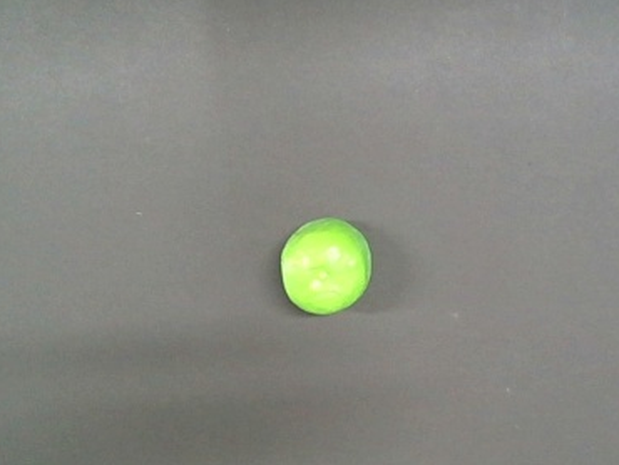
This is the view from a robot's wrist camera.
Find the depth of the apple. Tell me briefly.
Maybe 511 mm.
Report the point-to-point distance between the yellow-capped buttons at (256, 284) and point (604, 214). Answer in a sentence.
I can't find the yellow-capped buttons in this picture.
